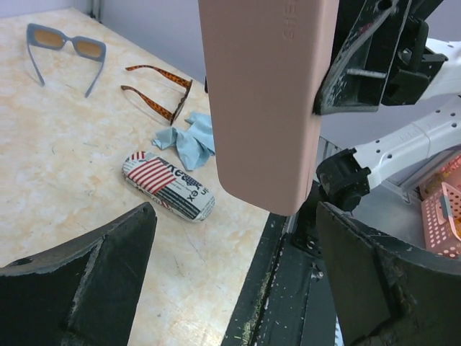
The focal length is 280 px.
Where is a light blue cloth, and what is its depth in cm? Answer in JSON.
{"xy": [194, 143], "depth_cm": 55.6}
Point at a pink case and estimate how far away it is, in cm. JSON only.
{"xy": [268, 48], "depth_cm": 13.7}
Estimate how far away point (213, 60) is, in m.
0.159
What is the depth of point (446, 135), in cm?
42.2
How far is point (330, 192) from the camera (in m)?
0.472
